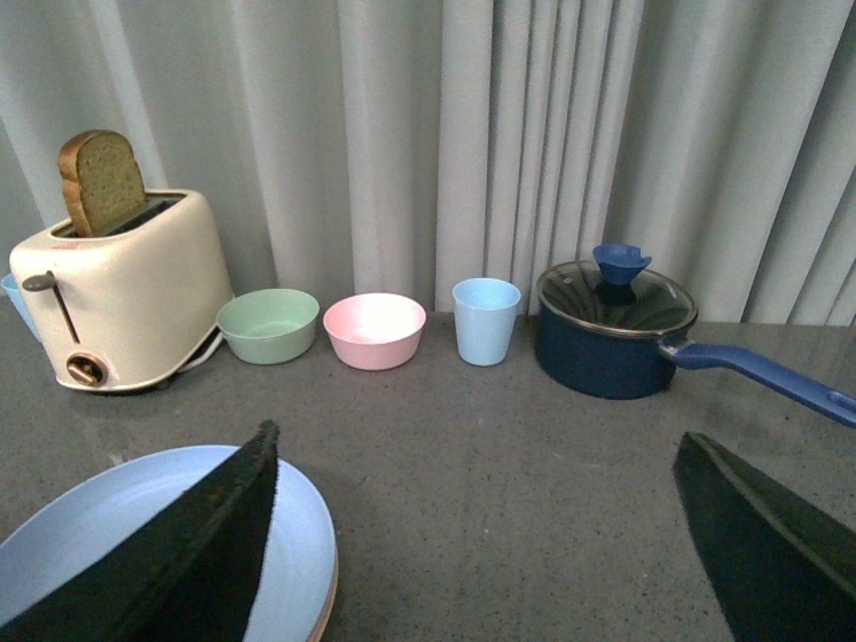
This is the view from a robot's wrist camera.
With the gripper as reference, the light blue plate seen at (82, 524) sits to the left.
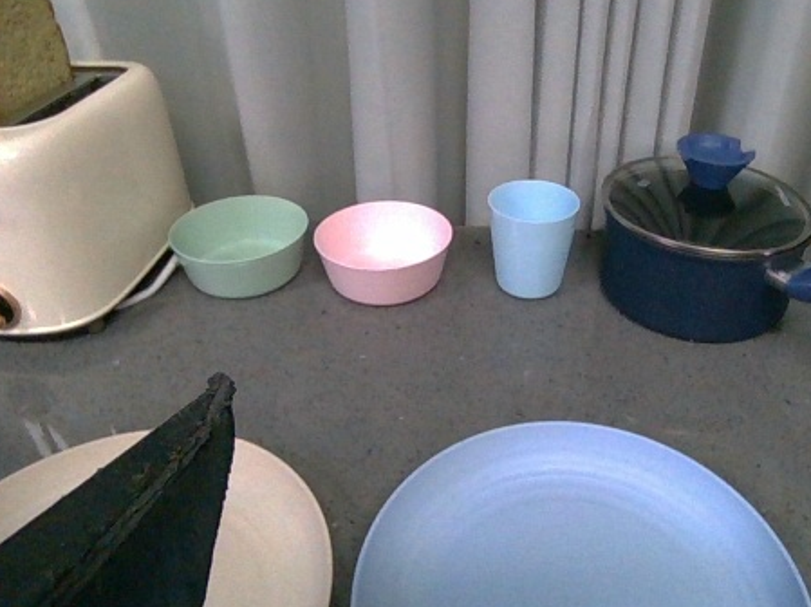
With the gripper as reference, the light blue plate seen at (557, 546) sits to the right.
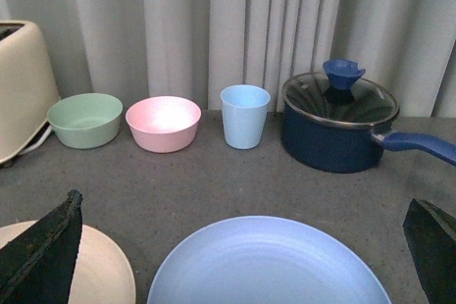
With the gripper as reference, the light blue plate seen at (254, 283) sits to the right.
